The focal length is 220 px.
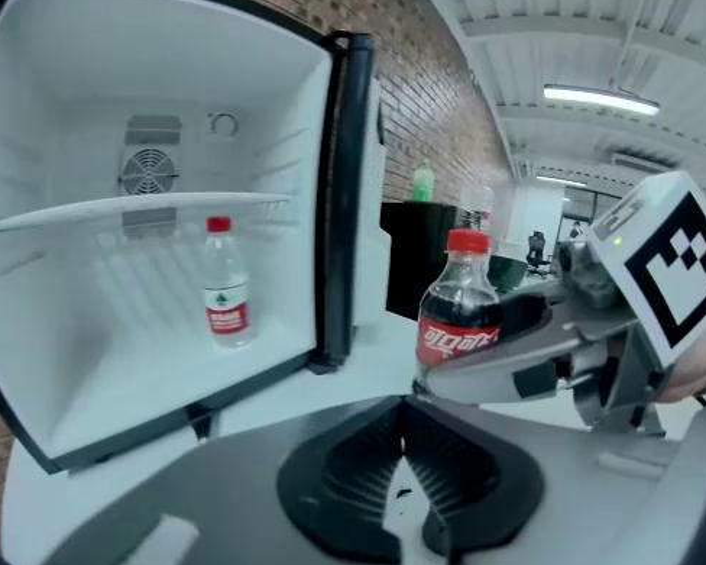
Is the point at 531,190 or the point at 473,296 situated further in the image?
the point at 531,190

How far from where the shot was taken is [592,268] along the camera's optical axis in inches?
3.32

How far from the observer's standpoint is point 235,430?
228mm

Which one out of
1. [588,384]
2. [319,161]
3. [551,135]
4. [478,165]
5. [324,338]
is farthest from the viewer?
[551,135]

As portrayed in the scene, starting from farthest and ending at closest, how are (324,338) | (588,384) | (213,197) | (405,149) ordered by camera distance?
(405,149), (324,338), (213,197), (588,384)

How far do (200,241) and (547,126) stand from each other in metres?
4.480

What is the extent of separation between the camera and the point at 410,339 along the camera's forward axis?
17.36 inches

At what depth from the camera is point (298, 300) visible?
1.043 feet

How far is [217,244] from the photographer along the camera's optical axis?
0.874 feet

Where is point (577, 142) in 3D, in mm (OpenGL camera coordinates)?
(3696, 2534, -2147)

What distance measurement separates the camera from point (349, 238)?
272 mm

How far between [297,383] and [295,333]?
7.5 cm

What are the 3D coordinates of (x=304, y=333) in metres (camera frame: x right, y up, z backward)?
(-0.074, -0.077, -0.327)

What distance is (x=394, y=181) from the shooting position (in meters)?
0.998

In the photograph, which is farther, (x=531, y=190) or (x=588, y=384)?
(x=531, y=190)

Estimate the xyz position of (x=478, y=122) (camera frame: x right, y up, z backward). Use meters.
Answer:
(1.157, 1.619, -1.653)

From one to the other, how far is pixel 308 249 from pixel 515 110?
386.4 centimetres

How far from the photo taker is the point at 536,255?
3850 millimetres

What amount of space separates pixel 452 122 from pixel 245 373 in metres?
1.831

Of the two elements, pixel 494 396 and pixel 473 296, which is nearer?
pixel 494 396

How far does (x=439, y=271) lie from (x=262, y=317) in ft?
1.744

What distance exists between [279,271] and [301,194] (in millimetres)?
127

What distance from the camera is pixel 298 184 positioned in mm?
275
